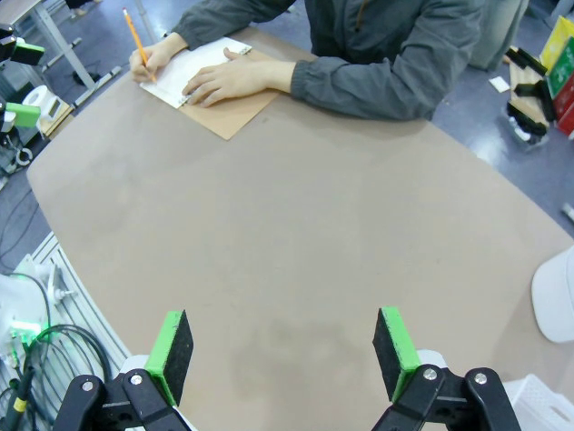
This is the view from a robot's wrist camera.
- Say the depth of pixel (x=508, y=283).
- The camera is 0.402 m from pixel (x=508, y=283).
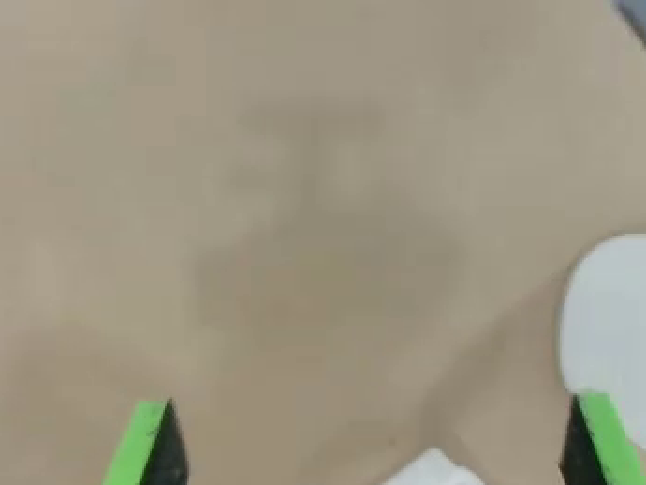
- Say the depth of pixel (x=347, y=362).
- The camera is 0.433 m from pixel (x=347, y=362).
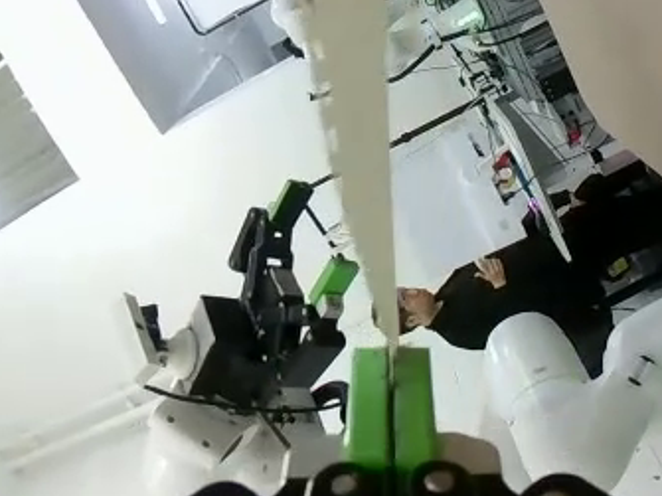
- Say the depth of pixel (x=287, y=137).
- The camera is 3.971 m from pixel (x=287, y=137).
